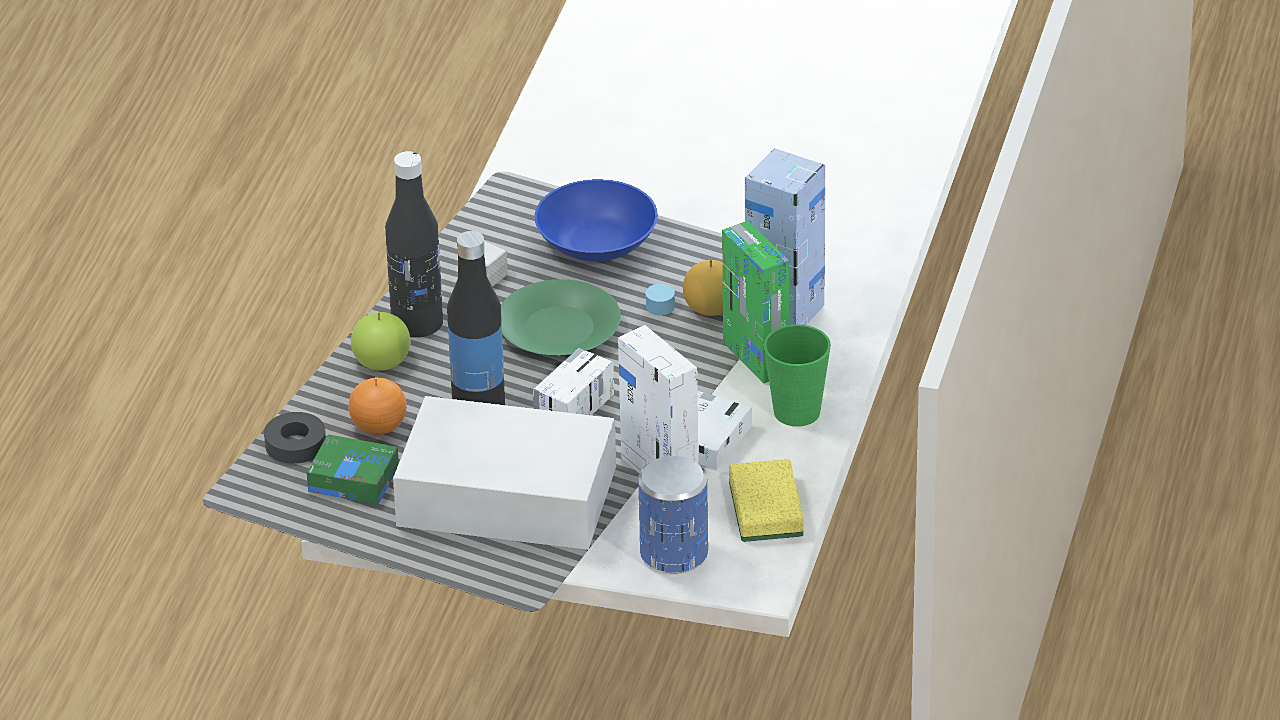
Calculate the distance from the box at (752, 294) to the can at (673, 514). In metres, please. 0.36
Which one is closer up, the surface at (231, 384) or the can at (673, 514)? can at (673, 514)
Is the surface at (427, 440) at less than 3.2 m from the camera? No
I want to know how far the box at (752, 294) is from the camera. In metres, please. 5.42
What is the distance between the surface at (125, 35) and the surface at (427, 440), measured point to point in metres? 1.97
Which is closer to where the photo was taken from, the surface at (468, 382) or the surface at (157, 301)? surface at (468, 382)
What is the distance between the camera and the surface at (125, 35) in metres? 7.11
Guess how far the surface at (828, 543) is from the lens. In metres, please. 6.18
